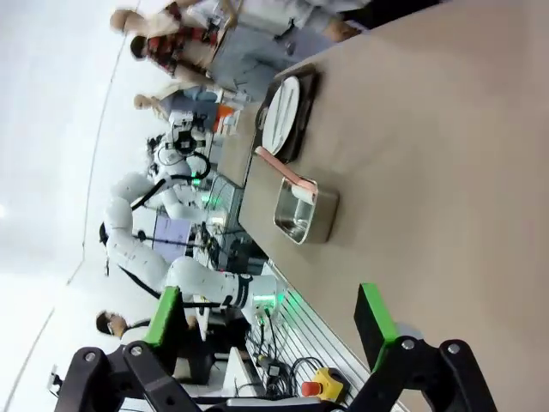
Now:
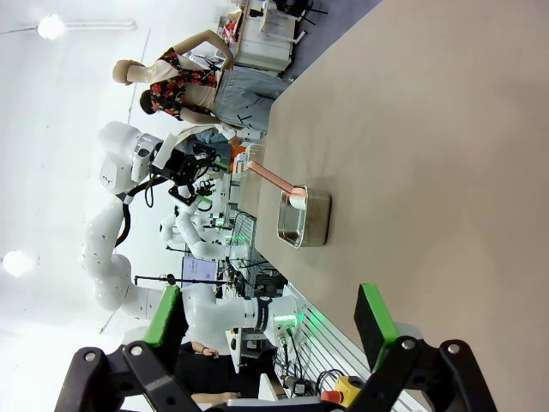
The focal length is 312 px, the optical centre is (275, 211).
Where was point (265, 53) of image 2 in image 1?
[266, 14]
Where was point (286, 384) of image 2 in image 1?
[259, 364]
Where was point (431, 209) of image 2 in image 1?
[454, 242]
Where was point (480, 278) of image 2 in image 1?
[492, 321]
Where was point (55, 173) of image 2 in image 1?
[35, 117]
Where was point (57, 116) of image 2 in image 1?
[43, 59]
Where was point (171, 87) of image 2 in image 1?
[170, 43]
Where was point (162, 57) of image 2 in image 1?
[163, 11]
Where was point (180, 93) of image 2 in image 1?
[178, 50]
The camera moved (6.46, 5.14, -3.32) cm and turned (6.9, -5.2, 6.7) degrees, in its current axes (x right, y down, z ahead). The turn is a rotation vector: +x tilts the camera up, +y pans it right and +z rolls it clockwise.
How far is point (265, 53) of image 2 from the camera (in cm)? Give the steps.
Match in image 1: (266, 14)
Lens distortion: too large to triangulate
Estimated depth ≈ 390.7 cm
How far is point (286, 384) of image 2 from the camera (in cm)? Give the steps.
Match in image 1: (259, 364)
Lens distortion: too large to triangulate
Estimated depth ≈ 101.3 cm
